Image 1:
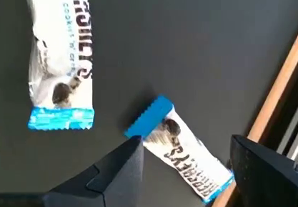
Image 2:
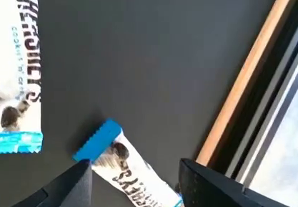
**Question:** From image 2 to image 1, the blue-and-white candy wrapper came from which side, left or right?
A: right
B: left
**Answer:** B

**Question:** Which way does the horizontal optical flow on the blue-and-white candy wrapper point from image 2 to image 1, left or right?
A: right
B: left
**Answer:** A

